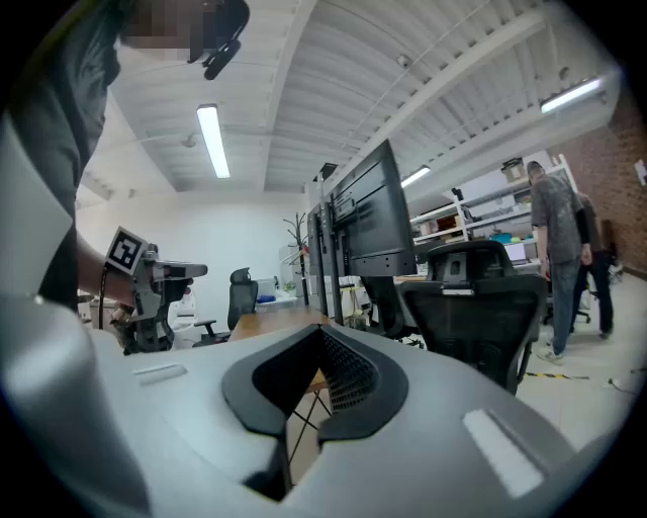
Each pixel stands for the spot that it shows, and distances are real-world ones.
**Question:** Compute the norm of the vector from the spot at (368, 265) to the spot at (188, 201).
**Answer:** 124.2 in

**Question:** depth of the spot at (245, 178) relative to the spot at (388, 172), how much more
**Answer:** 72.5 in

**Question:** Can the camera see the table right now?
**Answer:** Yes

